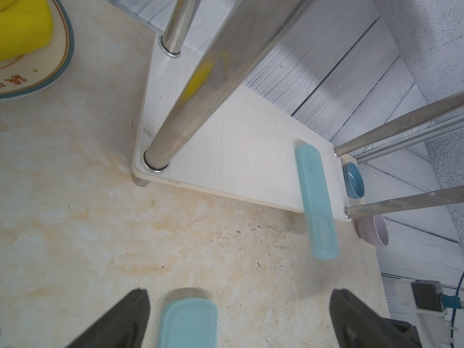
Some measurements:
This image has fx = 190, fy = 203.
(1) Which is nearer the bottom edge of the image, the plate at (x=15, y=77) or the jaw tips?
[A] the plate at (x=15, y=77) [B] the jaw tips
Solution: [B] the jaw tips
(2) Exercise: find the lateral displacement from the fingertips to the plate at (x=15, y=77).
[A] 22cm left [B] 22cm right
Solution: [A] 22cm left
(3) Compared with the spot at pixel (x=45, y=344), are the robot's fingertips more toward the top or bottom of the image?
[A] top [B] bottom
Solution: [A] top
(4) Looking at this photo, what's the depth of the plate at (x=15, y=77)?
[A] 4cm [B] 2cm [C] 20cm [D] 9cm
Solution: [C] 20cm
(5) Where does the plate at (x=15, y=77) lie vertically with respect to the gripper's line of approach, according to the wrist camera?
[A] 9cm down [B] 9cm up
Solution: [B] 9cm up
